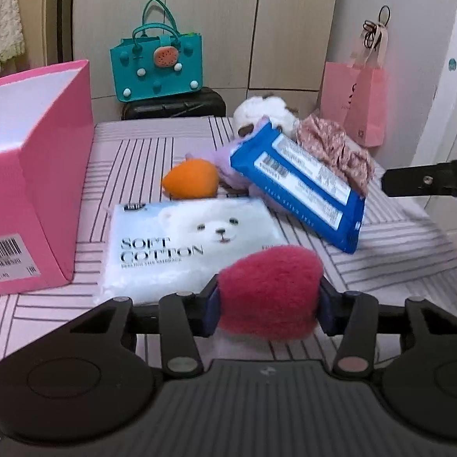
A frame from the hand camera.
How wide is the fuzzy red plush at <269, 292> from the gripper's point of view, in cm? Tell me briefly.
Somewhere near 4.6 cm.
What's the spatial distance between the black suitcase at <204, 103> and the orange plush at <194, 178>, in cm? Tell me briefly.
Approximately 76.0 cm.
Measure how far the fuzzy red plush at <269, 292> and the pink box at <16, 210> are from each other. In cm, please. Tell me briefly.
Around 14.7 cm.
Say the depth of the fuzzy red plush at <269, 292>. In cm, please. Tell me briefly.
I'd estimate 12.8 cm.
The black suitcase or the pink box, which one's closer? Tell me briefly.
The pink box, I think.
